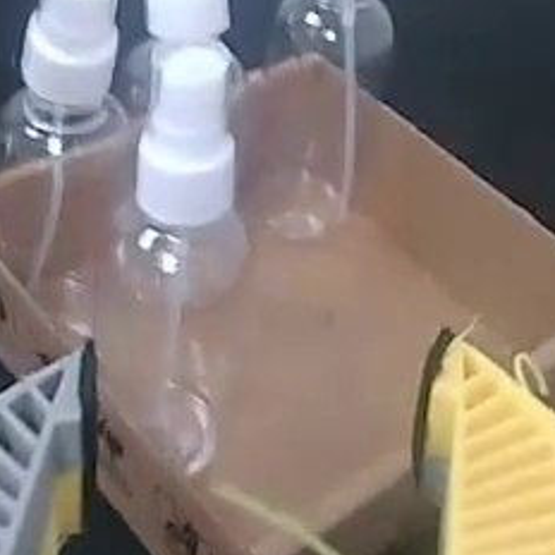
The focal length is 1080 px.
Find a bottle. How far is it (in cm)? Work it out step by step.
Position in the image: (331, 17)
Edges: (271, 36), (393, 40)
Span in the image = √((393 - 271)² + (40 - 36)²) = 122 px
Real span ≈ 4.0 cm
Depth = focal length · real span / span in the image = 1080 · 4.0 / 122 = 35.4 cm
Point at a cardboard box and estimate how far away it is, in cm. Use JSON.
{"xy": [348, 309], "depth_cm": 37.7}
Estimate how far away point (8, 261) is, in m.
0.336
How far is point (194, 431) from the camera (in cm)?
34.1
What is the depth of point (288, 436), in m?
0.339
